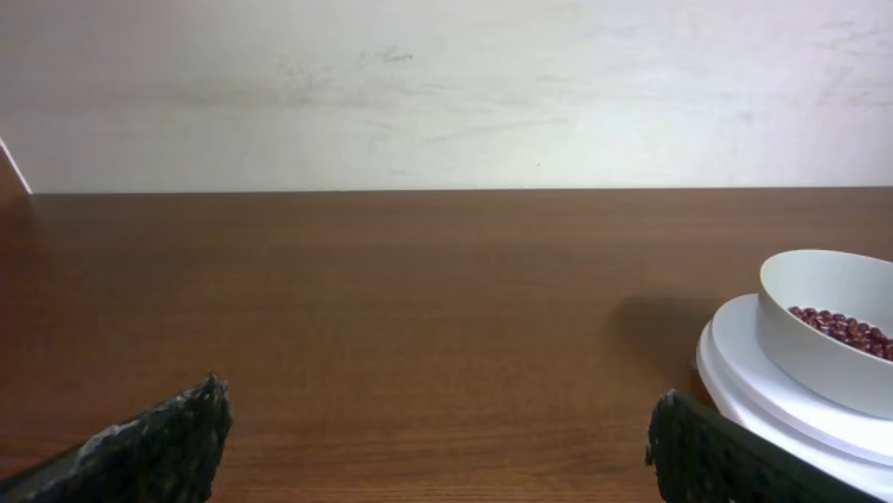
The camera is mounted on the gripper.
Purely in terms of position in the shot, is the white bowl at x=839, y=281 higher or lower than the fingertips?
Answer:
higher
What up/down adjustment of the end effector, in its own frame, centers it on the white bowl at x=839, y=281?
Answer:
down: 0.085 meters
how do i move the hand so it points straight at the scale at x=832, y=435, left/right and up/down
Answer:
right: 0.212 meters / down: 0.126 meters
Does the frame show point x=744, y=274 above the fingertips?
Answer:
yes
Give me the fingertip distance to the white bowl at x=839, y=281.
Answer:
0.353 meters
